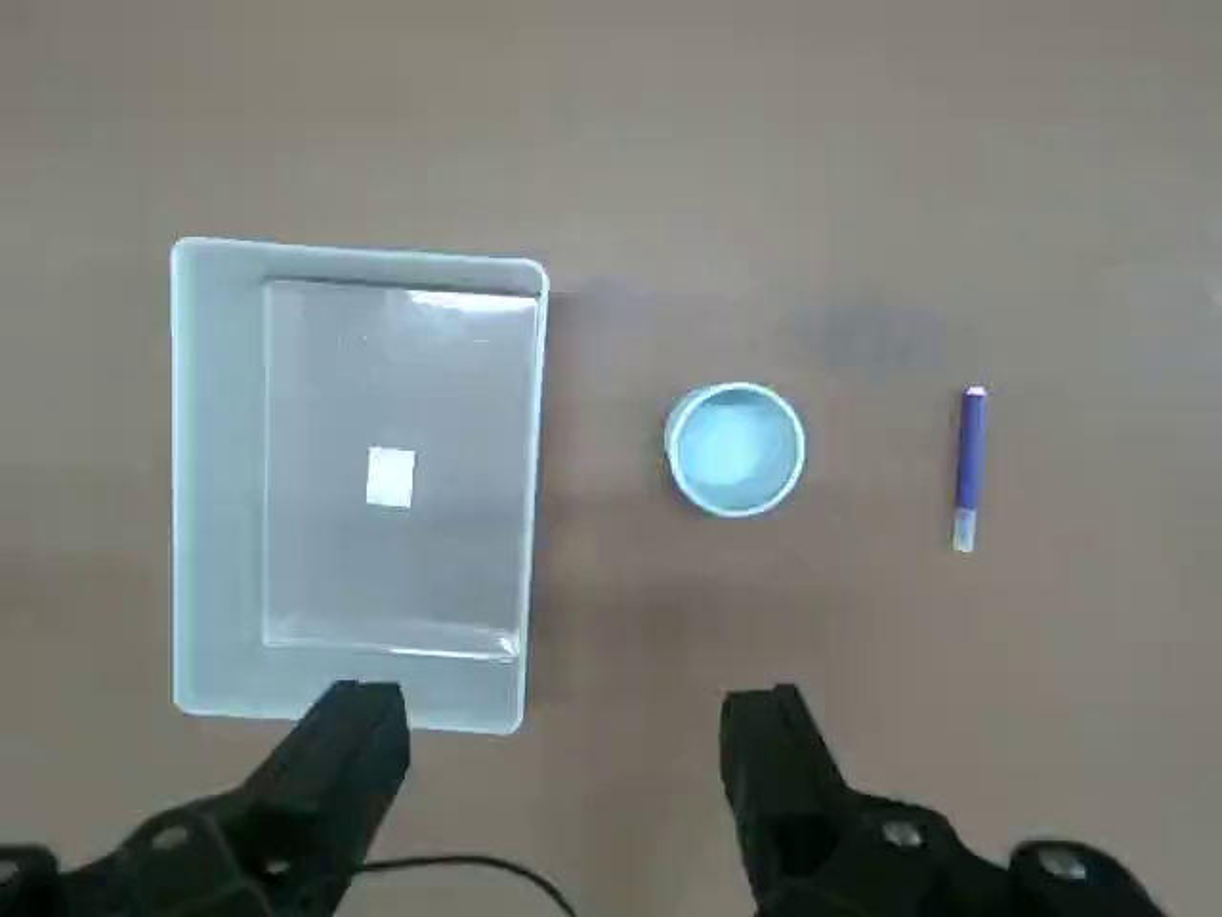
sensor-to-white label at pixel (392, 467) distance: 23 inches
